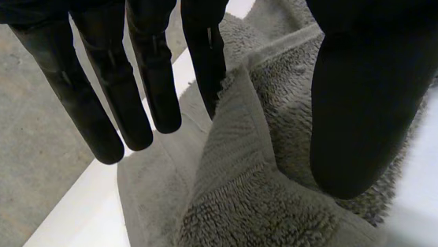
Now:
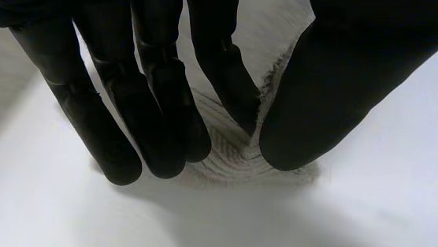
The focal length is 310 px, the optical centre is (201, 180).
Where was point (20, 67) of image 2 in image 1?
[78, 138]
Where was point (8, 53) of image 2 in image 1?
[67, 123]
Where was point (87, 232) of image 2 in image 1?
out of view
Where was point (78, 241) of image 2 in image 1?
out of view
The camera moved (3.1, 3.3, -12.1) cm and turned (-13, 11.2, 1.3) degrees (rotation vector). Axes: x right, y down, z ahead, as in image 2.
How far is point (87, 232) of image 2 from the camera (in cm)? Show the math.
Match in image 1: out of view, so can't triangulate
Depth by eye ≈ 32.7 cm
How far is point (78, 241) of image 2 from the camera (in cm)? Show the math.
Match in image 1: out of view, so can't triangulate
Depth by eye ≈ 32.9 cm
